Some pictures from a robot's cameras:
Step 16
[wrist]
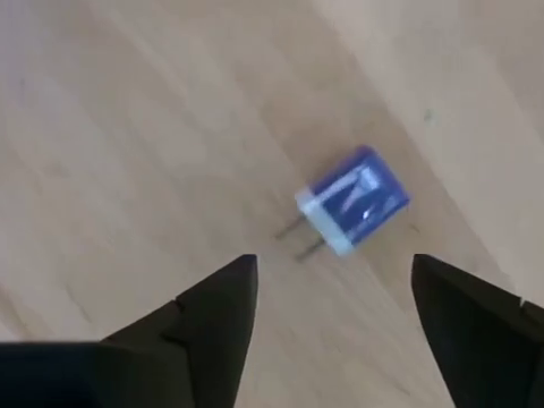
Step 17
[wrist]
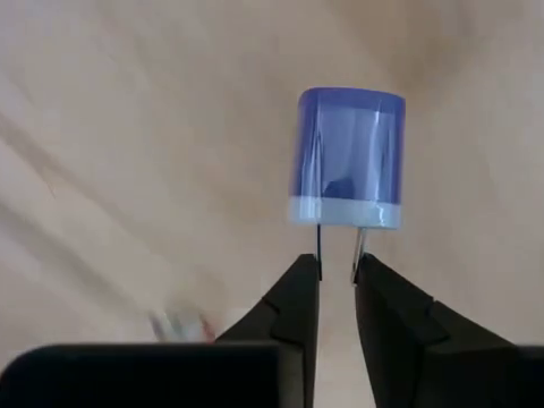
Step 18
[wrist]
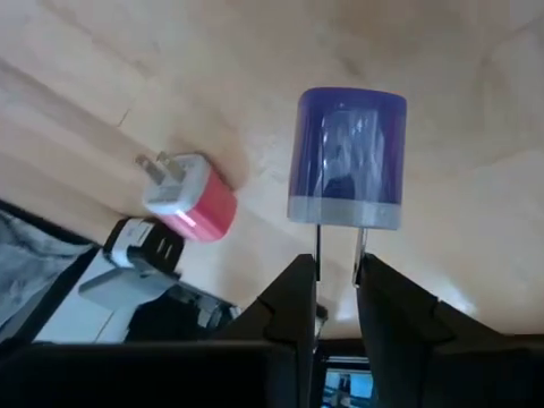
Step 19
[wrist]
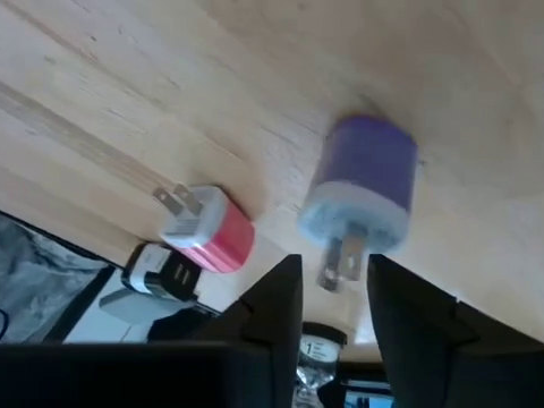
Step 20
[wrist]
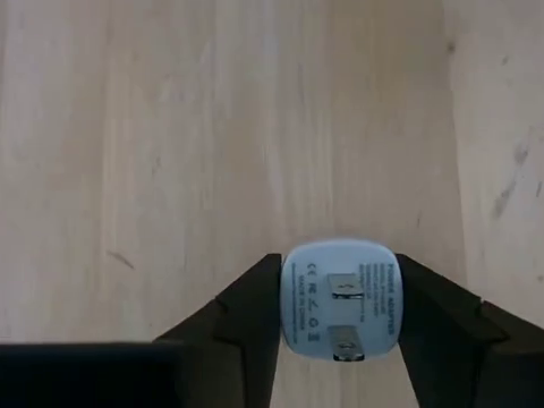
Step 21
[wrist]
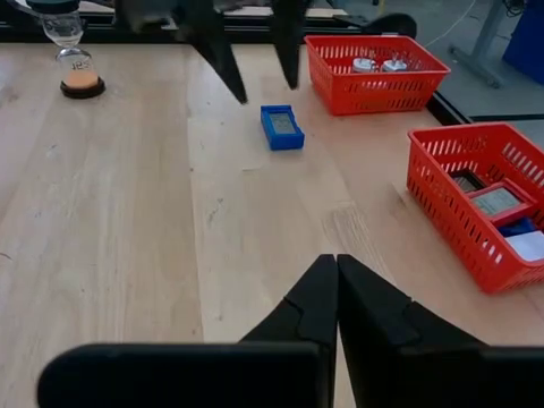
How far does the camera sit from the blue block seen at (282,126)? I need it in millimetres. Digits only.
393

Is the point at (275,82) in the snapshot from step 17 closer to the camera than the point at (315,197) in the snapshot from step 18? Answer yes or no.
No

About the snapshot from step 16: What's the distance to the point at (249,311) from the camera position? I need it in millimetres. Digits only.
95

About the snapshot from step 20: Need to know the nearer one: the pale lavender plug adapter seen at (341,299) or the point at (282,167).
pale lavender plug adapter seen at (341,299)

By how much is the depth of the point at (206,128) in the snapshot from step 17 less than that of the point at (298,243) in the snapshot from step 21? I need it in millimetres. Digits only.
128

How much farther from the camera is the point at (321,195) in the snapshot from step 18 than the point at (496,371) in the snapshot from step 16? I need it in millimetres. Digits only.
41

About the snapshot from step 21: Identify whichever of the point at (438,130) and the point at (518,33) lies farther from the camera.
point at (518,33)

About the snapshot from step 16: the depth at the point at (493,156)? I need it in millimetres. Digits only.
161

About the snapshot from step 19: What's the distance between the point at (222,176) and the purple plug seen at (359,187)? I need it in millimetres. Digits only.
88

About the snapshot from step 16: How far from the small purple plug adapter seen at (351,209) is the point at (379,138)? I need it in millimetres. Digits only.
40

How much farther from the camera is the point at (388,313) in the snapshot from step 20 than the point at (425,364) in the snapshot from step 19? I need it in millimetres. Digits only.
23

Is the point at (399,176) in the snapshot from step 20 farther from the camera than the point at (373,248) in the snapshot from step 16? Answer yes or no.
No

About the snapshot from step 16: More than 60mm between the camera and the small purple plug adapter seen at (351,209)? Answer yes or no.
Yes

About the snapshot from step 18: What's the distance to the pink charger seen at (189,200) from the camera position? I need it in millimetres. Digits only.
173

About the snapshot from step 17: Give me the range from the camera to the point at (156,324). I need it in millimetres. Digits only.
243

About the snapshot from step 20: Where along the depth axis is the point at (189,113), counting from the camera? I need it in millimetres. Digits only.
153

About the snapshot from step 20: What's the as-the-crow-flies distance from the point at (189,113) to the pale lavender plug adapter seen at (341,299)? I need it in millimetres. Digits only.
101

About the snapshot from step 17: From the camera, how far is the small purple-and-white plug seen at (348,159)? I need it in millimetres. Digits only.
102

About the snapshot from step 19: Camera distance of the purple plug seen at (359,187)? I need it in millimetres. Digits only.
107

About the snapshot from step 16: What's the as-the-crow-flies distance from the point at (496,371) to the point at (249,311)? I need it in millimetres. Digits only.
56

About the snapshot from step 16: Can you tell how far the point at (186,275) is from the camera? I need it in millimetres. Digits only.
175

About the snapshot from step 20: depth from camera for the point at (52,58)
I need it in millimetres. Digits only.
166

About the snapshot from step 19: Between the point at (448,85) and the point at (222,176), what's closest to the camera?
point at (448,85)

